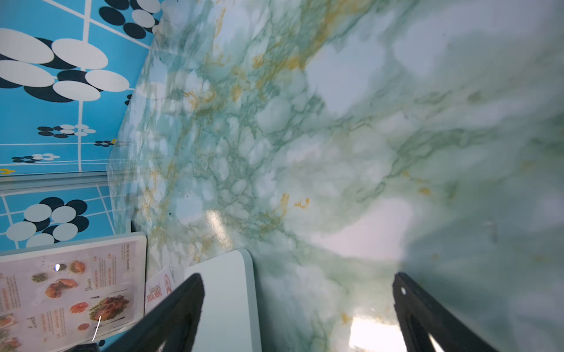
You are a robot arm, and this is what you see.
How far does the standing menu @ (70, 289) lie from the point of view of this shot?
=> 13.3 in
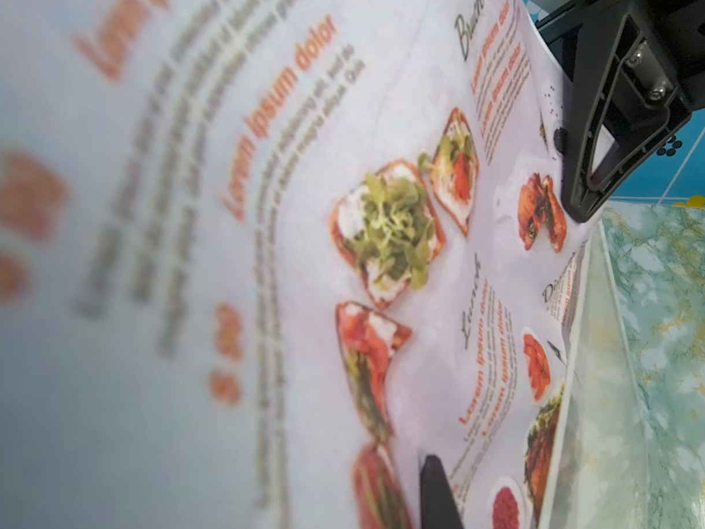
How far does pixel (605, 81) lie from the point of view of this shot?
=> 5.7 in
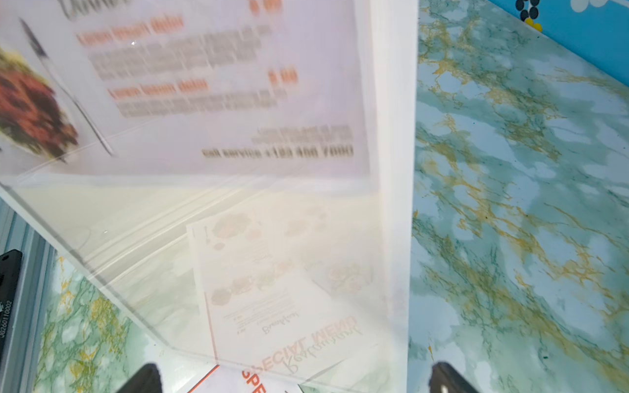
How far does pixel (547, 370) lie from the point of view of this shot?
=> 10.2 in
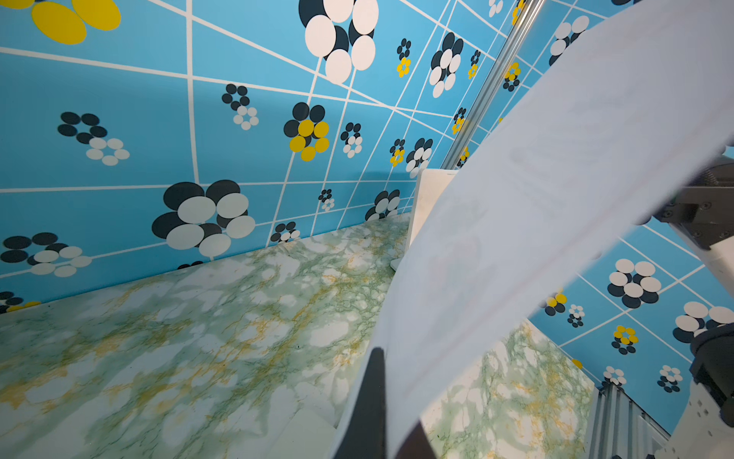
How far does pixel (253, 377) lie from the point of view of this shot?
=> 16.1 in
